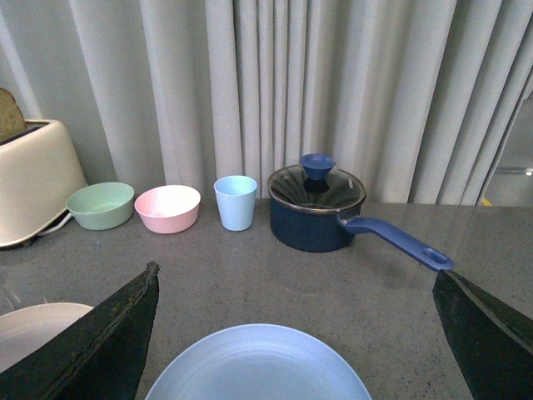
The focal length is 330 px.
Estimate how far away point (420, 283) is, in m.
0.490
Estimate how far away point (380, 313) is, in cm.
44.0
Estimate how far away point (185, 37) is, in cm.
56.2
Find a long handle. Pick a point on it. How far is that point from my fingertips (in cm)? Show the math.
Where the fingertips would meet: pixel (292, 278), depth ~ 10.0 cm
Long handle: pixel (411, 246), depth ~ 40.5 cm
Ahead = object depth - fingertip depth = 40.5 - 10.0 = 30.5 cm
Right of the fingertips ~ 17.0 cm
Down from the fingertips ~ 2.9 cm
Straight-line distance = sqrt(ahead**2 + right**2 + down**2) = sqrt(30.5**2 + 17.0**2 + 2.9**2) = 35.0 cm
